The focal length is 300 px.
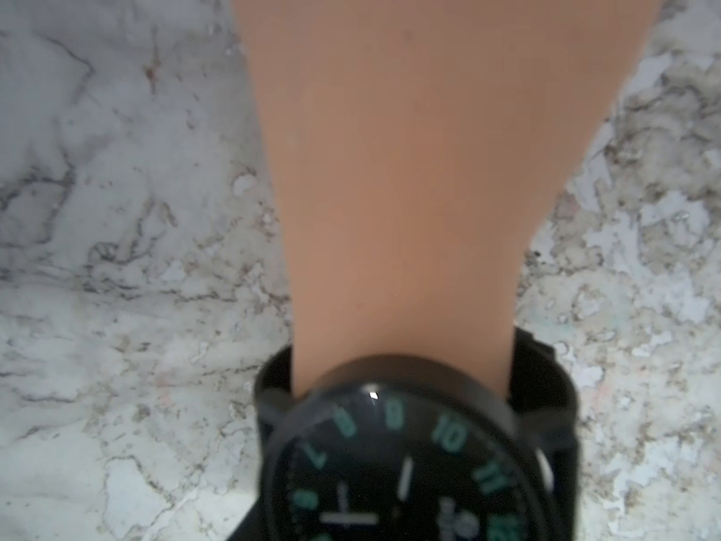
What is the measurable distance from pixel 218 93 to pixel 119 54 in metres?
0.028

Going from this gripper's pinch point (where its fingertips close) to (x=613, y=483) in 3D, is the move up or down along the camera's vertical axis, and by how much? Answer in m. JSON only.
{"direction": "down", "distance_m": 0.017}

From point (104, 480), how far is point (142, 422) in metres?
0.027

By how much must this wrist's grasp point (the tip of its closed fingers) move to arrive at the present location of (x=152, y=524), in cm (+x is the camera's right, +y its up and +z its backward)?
(-8.5, -3.5, -2.3)

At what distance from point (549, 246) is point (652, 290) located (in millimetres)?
35

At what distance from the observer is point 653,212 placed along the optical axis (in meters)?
0.082

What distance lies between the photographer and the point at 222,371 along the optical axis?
10.4cm

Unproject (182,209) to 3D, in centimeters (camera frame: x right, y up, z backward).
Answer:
(-5.2, 1.7, -9.6)

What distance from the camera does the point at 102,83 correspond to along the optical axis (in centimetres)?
9.3

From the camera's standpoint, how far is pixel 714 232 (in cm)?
8.1

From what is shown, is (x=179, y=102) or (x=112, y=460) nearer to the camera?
(x=179, y=102)

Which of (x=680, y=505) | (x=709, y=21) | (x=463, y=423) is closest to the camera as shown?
(x=463, y=423)

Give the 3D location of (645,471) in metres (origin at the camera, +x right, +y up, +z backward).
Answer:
(0.098, -0.065, -0.094)

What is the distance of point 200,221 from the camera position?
96 mm

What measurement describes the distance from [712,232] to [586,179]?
0.139 ft

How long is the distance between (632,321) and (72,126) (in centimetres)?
17.6

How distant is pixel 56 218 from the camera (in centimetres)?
10.1

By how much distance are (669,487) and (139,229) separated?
0.192 m

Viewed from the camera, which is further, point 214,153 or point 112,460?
point 112,460

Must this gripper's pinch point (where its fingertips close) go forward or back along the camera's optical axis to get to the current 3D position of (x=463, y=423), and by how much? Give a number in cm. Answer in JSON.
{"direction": "back", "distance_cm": 4.3}

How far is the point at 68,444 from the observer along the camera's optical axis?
0.375 ft

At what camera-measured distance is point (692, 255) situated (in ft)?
0.270

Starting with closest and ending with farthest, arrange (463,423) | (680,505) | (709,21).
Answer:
(463,423), (709,21), (680,505)

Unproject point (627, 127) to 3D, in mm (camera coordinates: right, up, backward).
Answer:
(76, 38, -79)

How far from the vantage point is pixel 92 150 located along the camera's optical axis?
9.7 centimetres

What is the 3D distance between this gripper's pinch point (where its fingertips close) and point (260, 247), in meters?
0.071

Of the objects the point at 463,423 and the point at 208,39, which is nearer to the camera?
the point at 463,423
